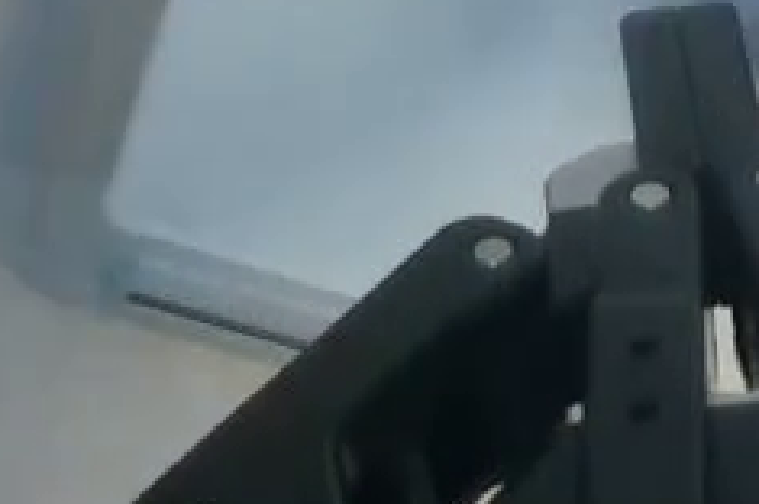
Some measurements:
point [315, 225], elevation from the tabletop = 0.0cm.
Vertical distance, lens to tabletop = 26.8cm.
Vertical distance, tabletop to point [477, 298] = 12.0cm.
